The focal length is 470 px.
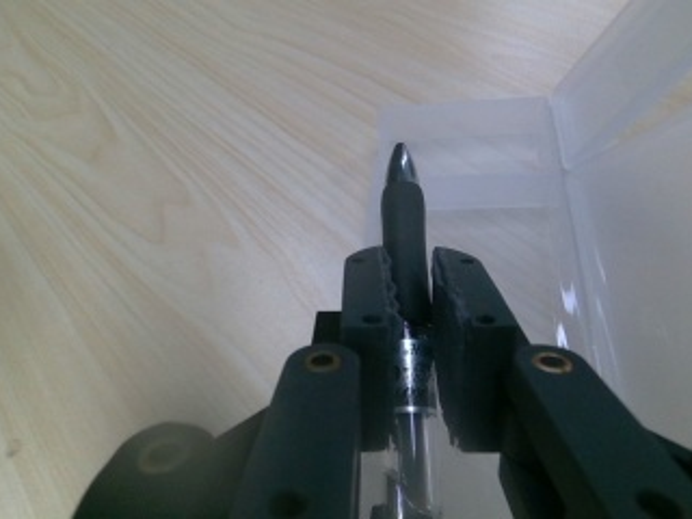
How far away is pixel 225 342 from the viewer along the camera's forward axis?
18.0 cm

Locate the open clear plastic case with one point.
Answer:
(664, 217)

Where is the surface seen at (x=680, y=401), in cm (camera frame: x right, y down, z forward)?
(10.2, 4.3, 13.8)

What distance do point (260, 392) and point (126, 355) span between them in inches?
2.35

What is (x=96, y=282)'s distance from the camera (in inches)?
8.29

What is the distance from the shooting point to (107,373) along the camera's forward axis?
18.5cm

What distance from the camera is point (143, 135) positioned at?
0.858 ft

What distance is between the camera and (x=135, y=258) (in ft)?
0.701

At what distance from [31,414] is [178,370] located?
2.30 inches

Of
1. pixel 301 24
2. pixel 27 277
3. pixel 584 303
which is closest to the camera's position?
pixel 584 303

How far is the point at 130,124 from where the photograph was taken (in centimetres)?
27.0

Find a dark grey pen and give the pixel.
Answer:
(405, 217)

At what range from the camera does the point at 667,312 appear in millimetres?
153

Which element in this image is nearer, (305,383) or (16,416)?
(305,383)

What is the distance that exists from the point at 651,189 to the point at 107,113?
0.284m

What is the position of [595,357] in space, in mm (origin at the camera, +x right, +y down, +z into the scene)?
(82, 32, 150)

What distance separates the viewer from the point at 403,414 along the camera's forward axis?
88 mm

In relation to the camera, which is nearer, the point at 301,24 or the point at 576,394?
the point at 576,394

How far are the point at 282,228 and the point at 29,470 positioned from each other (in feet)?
0.416
